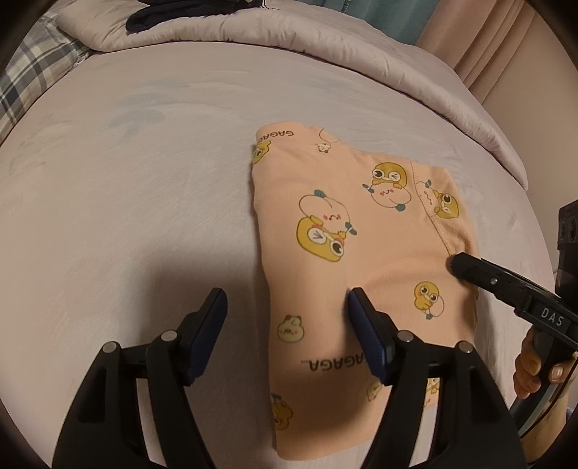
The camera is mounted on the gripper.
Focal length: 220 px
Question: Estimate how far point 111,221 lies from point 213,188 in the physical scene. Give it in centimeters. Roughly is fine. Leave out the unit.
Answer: 8

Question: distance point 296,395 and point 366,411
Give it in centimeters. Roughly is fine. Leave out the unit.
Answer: 4

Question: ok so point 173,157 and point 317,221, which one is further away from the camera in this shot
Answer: point 173,157

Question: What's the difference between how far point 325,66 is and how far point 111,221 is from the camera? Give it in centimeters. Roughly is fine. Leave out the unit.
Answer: 19

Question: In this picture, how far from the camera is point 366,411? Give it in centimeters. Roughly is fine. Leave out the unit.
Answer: 8

